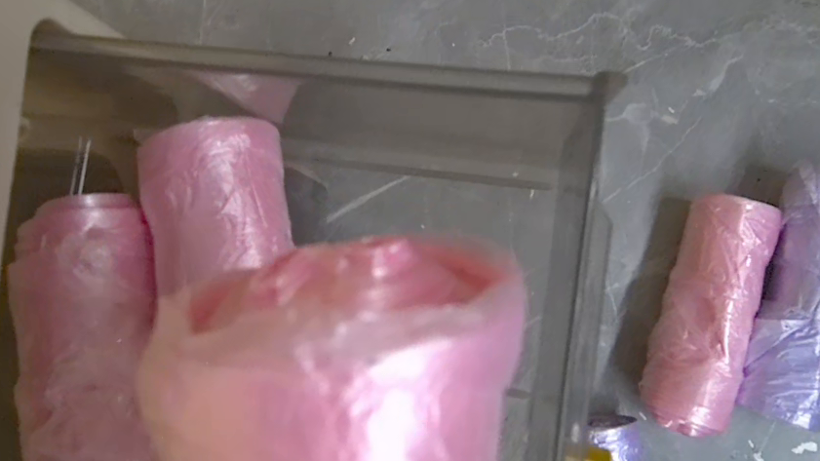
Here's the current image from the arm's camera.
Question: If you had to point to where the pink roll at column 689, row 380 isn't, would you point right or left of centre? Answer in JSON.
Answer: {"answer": "left"}

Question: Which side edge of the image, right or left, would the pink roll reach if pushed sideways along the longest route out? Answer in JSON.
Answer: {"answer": "left"}

